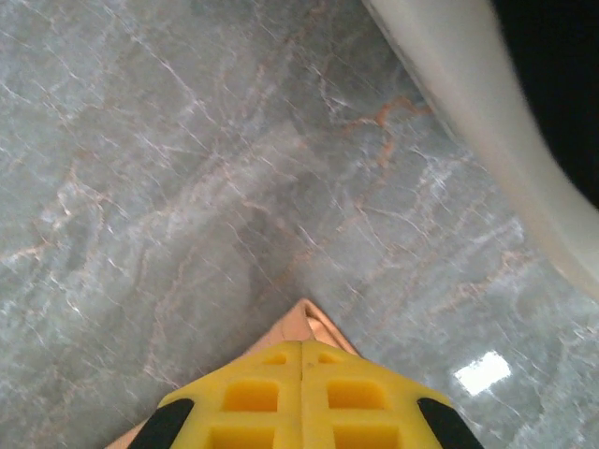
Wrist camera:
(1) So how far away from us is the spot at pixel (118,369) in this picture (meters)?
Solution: That's 0.16 m.
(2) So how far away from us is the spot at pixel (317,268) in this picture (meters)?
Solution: That's 0.16 m.
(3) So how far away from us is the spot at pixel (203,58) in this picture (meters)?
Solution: That's 0.15 m.
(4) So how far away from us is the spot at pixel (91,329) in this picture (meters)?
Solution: That's 0.16 m.
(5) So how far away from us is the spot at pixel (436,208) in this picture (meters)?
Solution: That's 0.16 m.
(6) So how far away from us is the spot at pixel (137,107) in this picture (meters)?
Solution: That's 0.16 m.
